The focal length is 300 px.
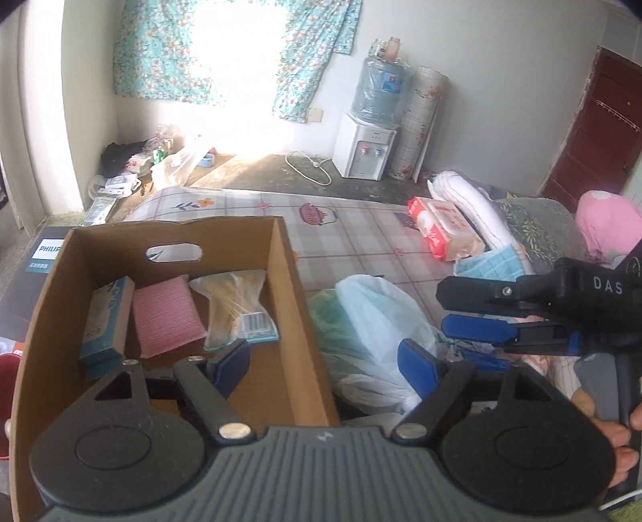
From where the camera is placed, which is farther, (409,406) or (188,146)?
(188,146)

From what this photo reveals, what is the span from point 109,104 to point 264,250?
172.0 cm

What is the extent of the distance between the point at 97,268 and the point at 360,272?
1.378ft

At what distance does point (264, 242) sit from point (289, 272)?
0.10 metres

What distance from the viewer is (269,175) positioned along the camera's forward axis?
1.64 meters

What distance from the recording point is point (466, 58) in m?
1.46

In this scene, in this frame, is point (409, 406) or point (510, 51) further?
point (510, 51)

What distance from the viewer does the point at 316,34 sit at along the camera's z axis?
4.267 ft

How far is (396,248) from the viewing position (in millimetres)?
575

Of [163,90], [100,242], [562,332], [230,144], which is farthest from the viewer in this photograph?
[230,144]

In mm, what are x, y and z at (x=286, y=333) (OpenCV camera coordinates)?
(-40, 64, 317)

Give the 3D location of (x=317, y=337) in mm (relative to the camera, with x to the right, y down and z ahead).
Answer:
(-7, 68, 319)

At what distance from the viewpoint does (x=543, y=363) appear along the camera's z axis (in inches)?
13.10

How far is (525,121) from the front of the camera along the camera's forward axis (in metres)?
1.85

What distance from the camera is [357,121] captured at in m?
1.57

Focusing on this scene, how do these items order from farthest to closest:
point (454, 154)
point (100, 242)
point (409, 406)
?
point (454, 154), point (100, 242), point (409, 406)

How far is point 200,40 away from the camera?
1169 mm

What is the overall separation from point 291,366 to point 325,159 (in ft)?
6.00

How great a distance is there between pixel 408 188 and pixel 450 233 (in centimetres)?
144.6

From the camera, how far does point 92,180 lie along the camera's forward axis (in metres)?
1.17

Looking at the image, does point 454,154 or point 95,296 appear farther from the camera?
point 454,154

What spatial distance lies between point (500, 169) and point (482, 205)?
2.11 metres

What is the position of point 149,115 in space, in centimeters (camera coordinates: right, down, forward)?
(-105.9, -96.3, 140.5)
